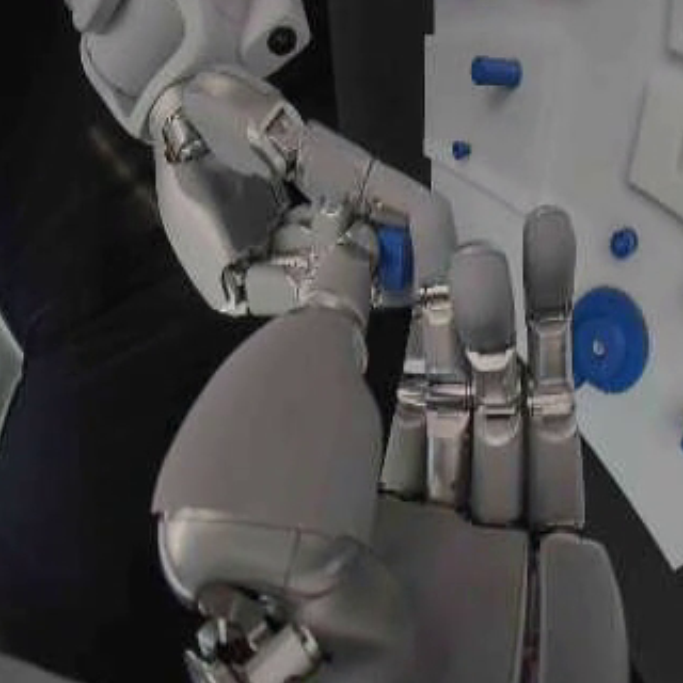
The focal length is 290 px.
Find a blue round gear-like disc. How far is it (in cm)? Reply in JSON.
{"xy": [607, 338], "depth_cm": 14.9}
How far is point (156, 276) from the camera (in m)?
1.173
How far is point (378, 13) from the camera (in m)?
0.300
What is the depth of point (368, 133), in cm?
45.3
